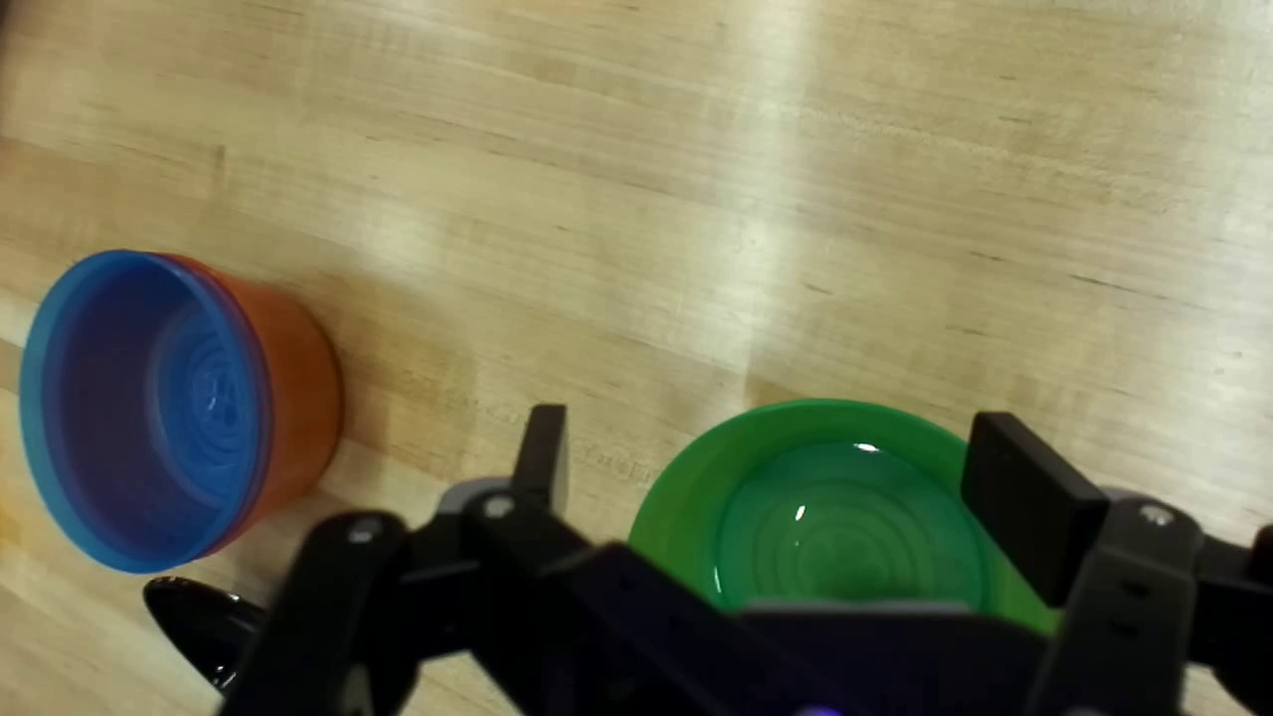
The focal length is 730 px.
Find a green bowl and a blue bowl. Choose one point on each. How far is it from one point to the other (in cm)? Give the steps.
Green bowl: at (806, 424), depth ≈ 21.4 cm
Blue bowl: at (149, 409), depth ≈ 31.8 cm
Difference across the image ≈ 26.2 cm
Depth difference = 31.8 - 21.4 = 10.4 cm
Straight-line distance = √(difference across the image² + depth difference²) = √(26.2² + 10.4²) = 28.2 cm
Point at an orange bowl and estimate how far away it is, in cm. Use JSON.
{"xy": [297, 409], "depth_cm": 27.3}
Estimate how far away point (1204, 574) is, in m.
0.109
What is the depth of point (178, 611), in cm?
30.0
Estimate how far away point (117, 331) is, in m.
0.300
